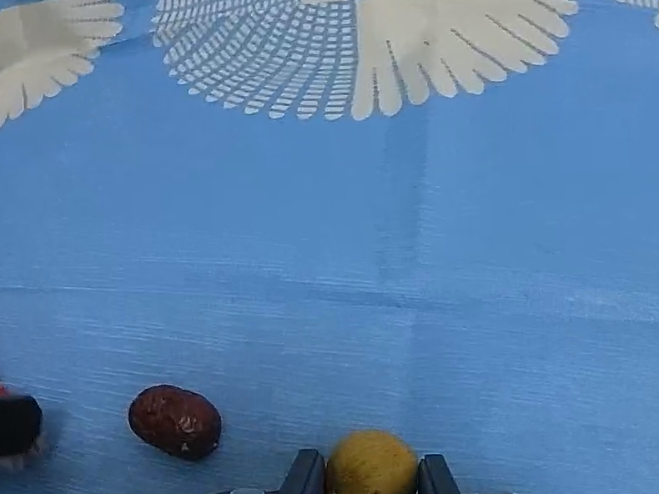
If the aim is to nudge the date so it ends up nearer the yellow round fruit seen at x=372, y=482, should the gripper contact the date on its left or right side from the camera's perspective?
left
A hand sweeping in sideways from the left side of the frame would come level with which one first, the yellow round fruit seen at x=372, y=482 or the date?
the date
